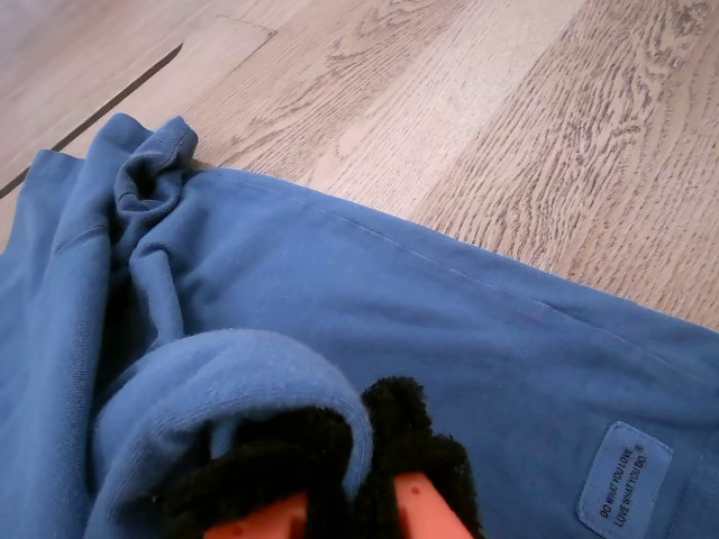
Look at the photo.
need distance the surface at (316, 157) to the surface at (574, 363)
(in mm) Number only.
165
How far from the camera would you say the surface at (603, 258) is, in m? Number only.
0.155
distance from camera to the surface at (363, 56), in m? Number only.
0.262
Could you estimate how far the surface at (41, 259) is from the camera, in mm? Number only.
229
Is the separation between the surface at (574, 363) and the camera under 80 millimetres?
Nope.
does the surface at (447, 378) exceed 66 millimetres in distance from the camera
Yep.
